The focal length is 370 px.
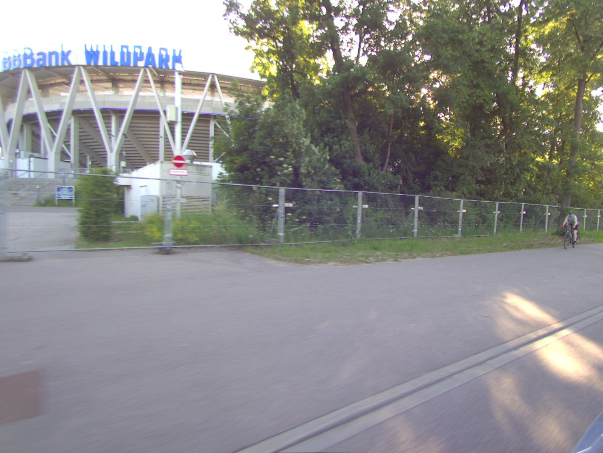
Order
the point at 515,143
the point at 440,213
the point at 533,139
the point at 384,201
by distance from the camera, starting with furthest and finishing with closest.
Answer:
1. the point at 533,139
2. the point at 515,143
3. the point at 440,213
4. the point at 384,201

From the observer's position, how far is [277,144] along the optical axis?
46.0ft

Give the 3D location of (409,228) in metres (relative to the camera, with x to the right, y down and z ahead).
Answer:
(4.69, 0.08, 16.15)

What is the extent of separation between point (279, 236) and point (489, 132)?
52.8ft

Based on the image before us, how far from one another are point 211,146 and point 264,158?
2249 millimetres

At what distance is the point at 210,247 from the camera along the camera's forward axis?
11.8m

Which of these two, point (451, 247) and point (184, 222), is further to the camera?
point (451, 247)

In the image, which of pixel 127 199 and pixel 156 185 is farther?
pixel 127 199

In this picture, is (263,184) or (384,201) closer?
(263,184)

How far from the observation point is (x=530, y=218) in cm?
2612

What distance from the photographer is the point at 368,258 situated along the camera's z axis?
10.4 m

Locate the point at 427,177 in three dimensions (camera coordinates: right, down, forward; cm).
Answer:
(774, -286, 2257)

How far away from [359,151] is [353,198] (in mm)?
2547

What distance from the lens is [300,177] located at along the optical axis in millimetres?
13536

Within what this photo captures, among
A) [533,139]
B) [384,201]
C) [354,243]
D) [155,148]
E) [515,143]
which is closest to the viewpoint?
[354,243]

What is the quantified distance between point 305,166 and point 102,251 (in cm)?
676

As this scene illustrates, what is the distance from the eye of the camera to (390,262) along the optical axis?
10.0 metres

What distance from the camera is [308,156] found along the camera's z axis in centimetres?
1314

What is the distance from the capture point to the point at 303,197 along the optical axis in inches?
549

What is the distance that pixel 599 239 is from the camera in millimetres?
20744

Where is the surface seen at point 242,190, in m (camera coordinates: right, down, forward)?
(-2.21, -1.29, 14.22)

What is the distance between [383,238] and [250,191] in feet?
18.0

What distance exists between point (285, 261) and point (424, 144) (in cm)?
2008
